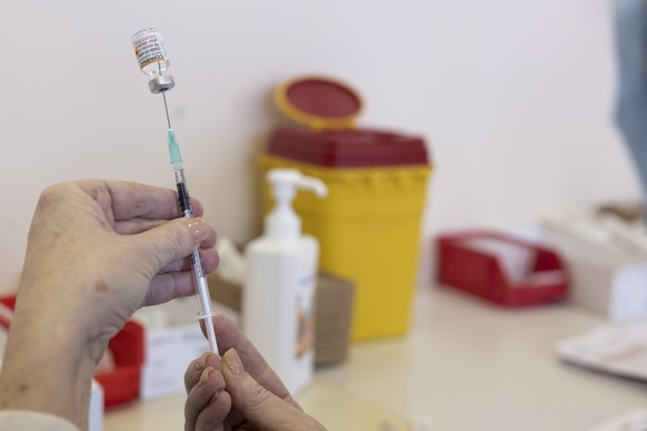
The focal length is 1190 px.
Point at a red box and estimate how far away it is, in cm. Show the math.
Location: (494, 270)
Endpoints: (437, 253), (567, 283)
Apparent span = √((567 - 437)² + (283 - 253)²) = 133 px
True span ≈ 17.9 cm
Distance from the camera = focal length · true span / apparent span = 1190 · 17.9 / 133 = 160.2 cm
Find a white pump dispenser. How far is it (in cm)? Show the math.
Location: (282, 284)
Endpoints: (285, 169), (287, 387)
Apparent span = √((287 - 285)² + (387 - 169)²) = 218 px
True span ≈ 22.4 cm
Distance from the camera = focal length · true span / apparent span = 1190 · 22.4 / 218 = 122.3 cm
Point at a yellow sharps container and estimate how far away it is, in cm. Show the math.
Location: (357, 199)
Endpoints: (310, 77), (404, 332)
Apparent span = √((404 - 310)² + (332 - 77)²) = 272 px
True span ≈ 31.4 cm
Distance from the camera = focal length · true span / apparent span = 1190 · 31.4 / 272 = 137.4 cm
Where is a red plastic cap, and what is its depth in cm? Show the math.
Location: (348, 147)
Endpoints: (269, 143), (426, 151)
Apparent span = √((426 - 269)² + (151 - 143)²) = 157 px
True span ≈ 17.9 cm
Distance from the camera = focal length · true span / apparent span = 1190 · 17.9 / 157 = 135.7 cm
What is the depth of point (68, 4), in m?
1.113
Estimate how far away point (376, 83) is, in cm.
151.6
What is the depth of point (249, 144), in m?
1.402
